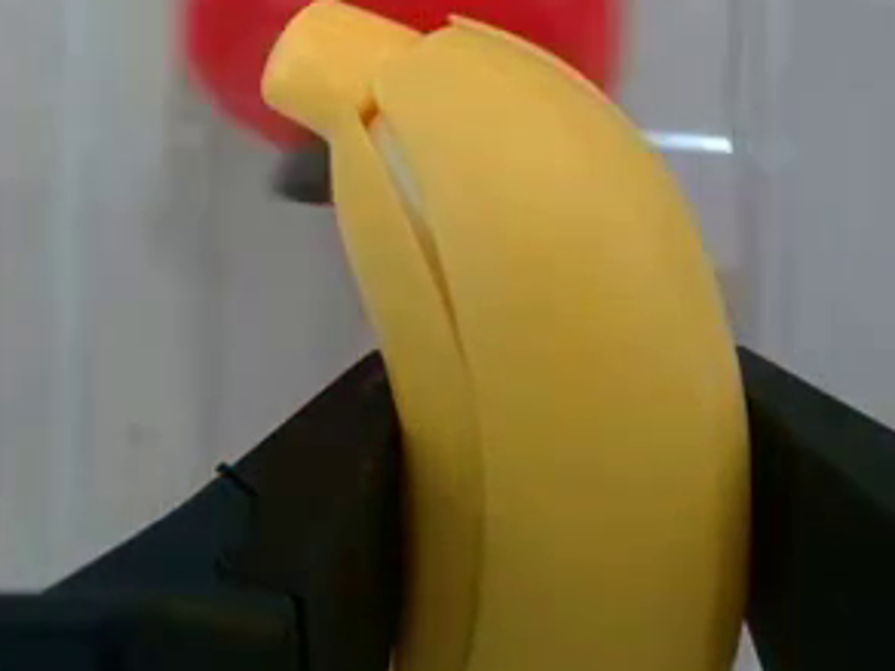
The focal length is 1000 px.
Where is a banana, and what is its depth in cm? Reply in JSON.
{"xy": [528, 258], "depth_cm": 7.9}
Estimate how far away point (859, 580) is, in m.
0.071
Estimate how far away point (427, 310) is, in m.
0.081
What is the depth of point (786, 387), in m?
0.092
